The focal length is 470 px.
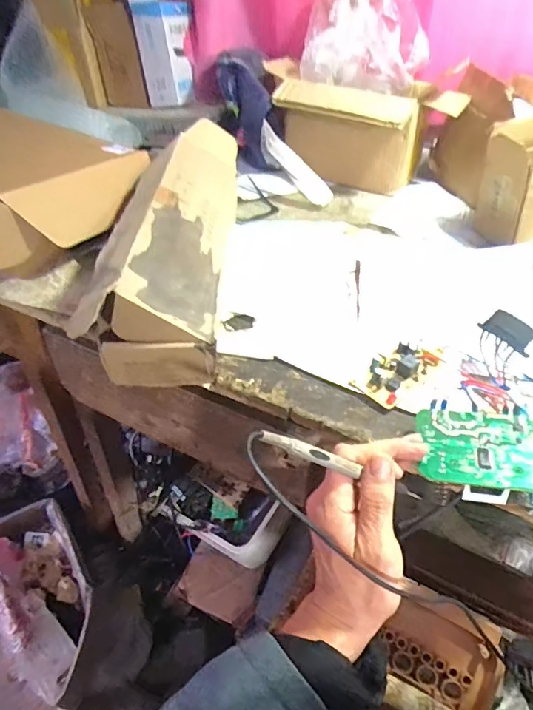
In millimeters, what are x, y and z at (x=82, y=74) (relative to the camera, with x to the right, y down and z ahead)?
(-361, -551, 913)

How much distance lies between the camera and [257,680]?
0.998 ft

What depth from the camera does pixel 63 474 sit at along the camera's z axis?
1080 millimetres

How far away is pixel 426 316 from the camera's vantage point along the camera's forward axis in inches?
20.64

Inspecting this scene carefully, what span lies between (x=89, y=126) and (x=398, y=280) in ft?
2.207

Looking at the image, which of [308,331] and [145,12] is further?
[145,12]

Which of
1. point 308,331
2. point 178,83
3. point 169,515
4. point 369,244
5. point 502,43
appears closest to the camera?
point 308,331

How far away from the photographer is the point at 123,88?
0.935 meters

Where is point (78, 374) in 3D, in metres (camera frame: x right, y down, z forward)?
(-0.263, 0.028, 0.654)

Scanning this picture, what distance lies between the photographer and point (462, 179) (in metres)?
0.722

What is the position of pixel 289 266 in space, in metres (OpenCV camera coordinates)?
(0.030, -0.115, 0.605)

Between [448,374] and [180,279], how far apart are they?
0.283 meters

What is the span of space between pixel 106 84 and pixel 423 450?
95.0 cm

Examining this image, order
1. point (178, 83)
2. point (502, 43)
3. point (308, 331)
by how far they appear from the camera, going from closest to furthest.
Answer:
point (308, 331), point (502, 43), point (178, 83)

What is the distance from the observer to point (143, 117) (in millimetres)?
915

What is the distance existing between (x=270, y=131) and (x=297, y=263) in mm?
247

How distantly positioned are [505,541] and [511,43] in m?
0.741

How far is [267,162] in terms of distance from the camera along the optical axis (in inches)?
31.00

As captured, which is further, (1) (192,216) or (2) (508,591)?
(1) (192,216)

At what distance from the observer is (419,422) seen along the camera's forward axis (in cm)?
39.5

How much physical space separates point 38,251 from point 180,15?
1.788 feet

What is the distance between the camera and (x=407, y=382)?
451 mm

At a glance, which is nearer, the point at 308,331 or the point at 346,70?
the point at 308,331
